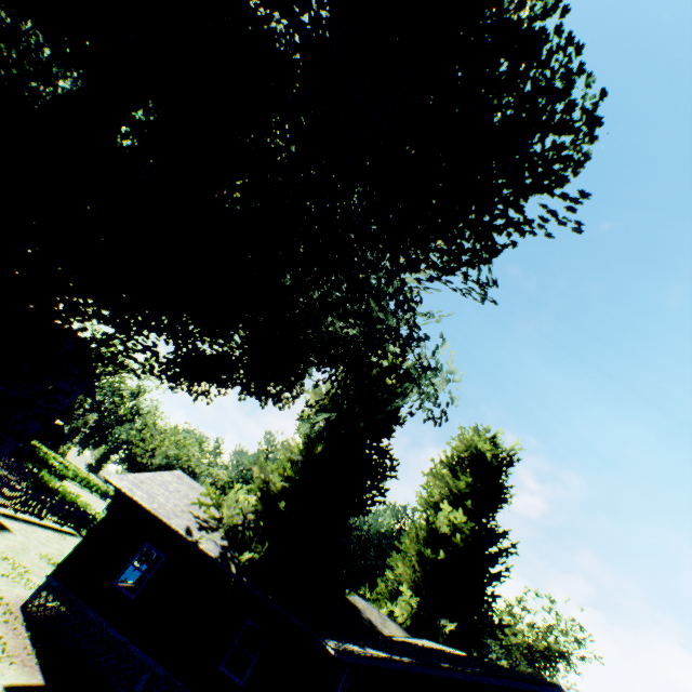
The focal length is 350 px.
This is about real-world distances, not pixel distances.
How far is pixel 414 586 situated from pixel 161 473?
62.8 ft

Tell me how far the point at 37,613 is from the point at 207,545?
5.89 metres

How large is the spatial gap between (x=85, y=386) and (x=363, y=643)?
27.5 m

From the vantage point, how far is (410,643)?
45.6 feet

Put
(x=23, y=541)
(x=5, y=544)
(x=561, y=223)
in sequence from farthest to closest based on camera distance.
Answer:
(x=23, y=541) → (x=5, y=544) → (x=561, y=223)

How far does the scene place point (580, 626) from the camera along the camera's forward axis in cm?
4244

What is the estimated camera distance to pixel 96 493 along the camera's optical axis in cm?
7750

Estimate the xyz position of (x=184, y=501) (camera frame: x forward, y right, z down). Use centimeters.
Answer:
(1627, -760, 729)

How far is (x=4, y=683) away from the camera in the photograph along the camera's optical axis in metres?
8.46

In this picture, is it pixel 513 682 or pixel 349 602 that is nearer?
pixel 513 682

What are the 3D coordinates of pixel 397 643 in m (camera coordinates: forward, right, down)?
(13.01, 1.93, 11.20)

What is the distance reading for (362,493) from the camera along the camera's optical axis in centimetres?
1931

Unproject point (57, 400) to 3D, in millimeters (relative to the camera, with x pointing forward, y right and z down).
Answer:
(4984, -4151, 787)

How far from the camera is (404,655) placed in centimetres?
990

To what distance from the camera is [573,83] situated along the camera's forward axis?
34.2 feet

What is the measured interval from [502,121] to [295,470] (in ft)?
56.2

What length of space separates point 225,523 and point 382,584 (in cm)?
1509

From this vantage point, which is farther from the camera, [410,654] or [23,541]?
[23,541]

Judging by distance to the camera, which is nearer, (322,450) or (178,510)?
(178,510)

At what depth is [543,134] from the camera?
1020 centimetres

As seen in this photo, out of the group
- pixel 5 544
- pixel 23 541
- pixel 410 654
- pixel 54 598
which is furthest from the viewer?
pixel 23 541

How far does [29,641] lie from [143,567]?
11.1 metres

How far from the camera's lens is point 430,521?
26.5m
